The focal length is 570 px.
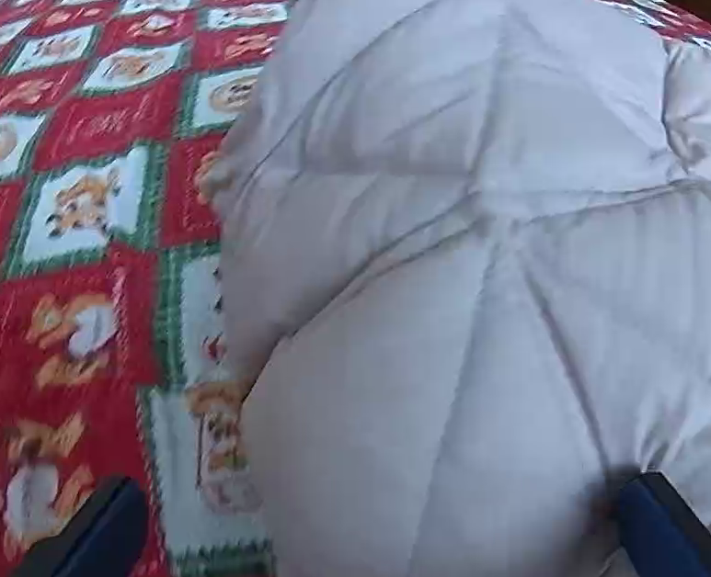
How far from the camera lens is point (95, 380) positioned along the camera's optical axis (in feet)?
0.629

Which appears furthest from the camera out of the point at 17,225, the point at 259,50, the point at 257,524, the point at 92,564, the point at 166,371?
the point at 259,50

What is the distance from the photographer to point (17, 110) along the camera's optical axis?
35.2 cm

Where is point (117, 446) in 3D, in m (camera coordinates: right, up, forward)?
(-0.080, -0.052, 0.172)

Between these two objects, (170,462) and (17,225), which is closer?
(170,462)

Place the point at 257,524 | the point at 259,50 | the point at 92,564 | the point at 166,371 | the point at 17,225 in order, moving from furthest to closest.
the point at 259,50 > the point at 17,225 > the point at 166,371 > the point at 257,524 > the point at 92,564

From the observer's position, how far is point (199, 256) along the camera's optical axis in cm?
24.0

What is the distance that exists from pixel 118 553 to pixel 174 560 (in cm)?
6.1

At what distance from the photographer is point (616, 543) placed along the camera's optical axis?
0.095 metres

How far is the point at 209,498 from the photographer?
16.1cm

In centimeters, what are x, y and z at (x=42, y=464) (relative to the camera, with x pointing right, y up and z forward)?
(-10.7, -5.8, 16.5)

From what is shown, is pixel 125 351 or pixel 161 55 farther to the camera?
pixel 161 55

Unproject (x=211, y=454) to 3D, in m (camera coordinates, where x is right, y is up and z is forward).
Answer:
(-0.047, -0.053, 0.172)

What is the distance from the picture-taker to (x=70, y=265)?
0.238m

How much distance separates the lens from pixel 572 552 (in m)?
0.094

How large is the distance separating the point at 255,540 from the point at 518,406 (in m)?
0.094

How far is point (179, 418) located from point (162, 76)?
0.957 ft

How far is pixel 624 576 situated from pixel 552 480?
0.026 metres

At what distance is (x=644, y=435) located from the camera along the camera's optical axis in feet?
0.330

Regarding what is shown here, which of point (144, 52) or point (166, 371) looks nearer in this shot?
point (166, 371)

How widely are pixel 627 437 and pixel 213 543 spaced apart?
0.117m

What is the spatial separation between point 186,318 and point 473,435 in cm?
14.4

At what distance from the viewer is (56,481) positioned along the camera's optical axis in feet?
0.526
